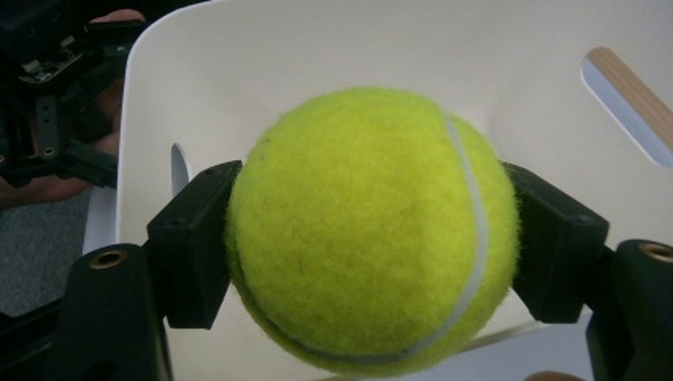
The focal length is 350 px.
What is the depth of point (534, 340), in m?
0.230
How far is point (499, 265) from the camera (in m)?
0.072
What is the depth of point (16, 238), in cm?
99.5
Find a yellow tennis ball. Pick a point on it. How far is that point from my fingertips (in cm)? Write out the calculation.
Where the fingertips would meet: at (363, 210), depth ~ 11.2 cm
Yellow tennis ball: at (372, 221), depth ~ 6.6 cm
Ahead = object depth - fingertip depth = 6.6 - 11.2 = -4.6 cm
Right of the fingertips ~ -0.2 cm
Down from the fingertips ~ -0.1 cm
Distance = sqrt(ahead**2 + right**2 + down**2) = sqrt((-4.6)**2 + (-0.2)**2 + (-0.1)**2) = 4.6 cm
